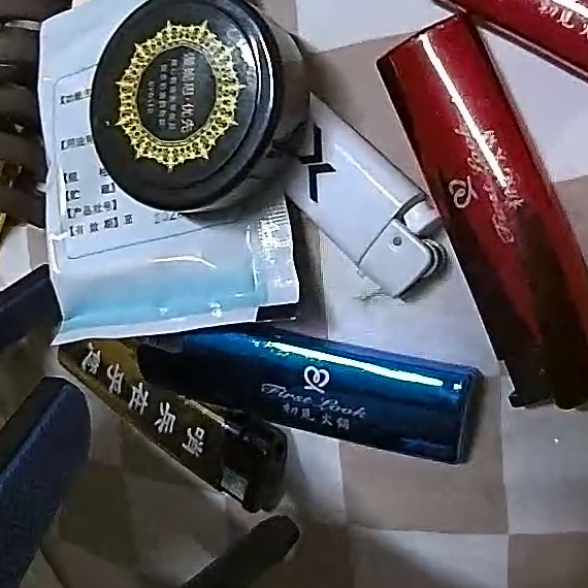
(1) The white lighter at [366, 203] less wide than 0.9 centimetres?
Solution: no
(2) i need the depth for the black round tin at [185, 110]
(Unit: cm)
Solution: 12.7
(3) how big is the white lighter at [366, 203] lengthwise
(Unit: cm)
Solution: 3.7
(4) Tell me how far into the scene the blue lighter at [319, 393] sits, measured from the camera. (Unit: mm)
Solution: 134
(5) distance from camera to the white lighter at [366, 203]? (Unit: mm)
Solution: 133
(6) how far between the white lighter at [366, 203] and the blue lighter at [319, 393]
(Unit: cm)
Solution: 4.2
